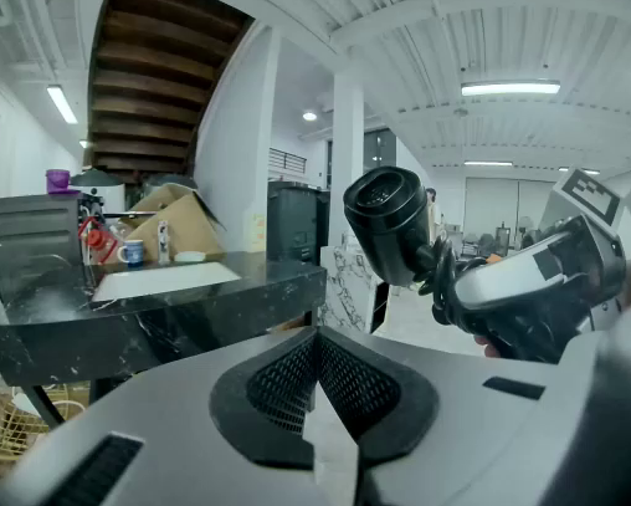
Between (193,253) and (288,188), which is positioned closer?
(193,253)

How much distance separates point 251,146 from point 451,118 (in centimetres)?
314.2

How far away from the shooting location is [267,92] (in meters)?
1.064

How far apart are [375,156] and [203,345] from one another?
654.2 centimetres

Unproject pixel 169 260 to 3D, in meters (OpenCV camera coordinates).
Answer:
(-0.615, 0.044, 0.679)

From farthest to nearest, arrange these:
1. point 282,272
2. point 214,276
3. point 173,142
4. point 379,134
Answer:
point 379,134, point 173,142, point 282,272, point 214,276

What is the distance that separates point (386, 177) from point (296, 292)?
0.533 meters

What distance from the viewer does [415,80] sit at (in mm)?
1659

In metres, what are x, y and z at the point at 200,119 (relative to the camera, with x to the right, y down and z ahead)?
(-1.355, -1.518, 1.658)

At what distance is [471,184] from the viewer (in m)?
4.305

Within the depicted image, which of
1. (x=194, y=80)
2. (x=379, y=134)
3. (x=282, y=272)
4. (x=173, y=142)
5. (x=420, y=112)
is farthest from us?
(x=379, y=134)

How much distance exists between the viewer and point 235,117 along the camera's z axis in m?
1.327

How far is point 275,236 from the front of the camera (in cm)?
151.9

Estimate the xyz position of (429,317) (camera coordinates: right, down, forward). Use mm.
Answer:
(1336, 790, 1995)

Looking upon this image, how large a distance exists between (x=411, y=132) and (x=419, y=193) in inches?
166.99

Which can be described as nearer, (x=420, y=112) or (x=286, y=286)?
(x=286, y=286)

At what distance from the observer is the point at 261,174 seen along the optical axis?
3.924 feet

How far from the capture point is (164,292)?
15.90 inches

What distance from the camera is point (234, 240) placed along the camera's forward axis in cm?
147.1

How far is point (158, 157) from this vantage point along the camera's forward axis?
5.885 ft

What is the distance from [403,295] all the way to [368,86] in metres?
2.952

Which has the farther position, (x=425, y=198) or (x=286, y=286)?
(x=286, y=286)

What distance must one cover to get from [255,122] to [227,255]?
99.1cm
